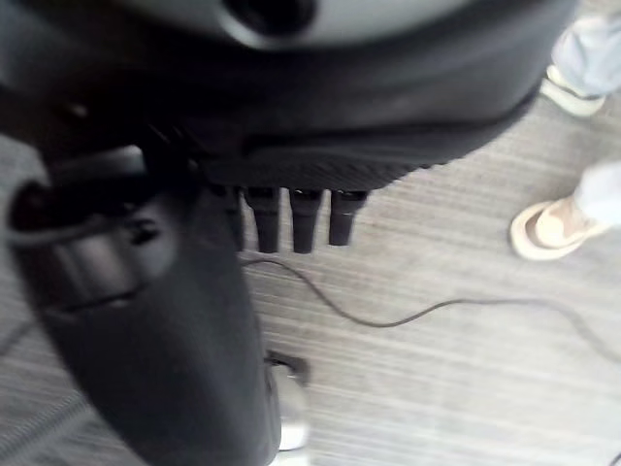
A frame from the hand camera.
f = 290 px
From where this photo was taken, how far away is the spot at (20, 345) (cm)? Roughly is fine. Depth: 56 centimetres.
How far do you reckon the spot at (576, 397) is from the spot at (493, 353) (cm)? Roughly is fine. Best guess: 18 centimetres.
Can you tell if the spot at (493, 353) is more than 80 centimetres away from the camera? Nope.
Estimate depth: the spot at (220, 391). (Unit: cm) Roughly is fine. About 7 centimetres from the camera.
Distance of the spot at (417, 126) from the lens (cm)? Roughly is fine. About 6 centimetres.
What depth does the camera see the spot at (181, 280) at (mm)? Close to 52 millimetres.
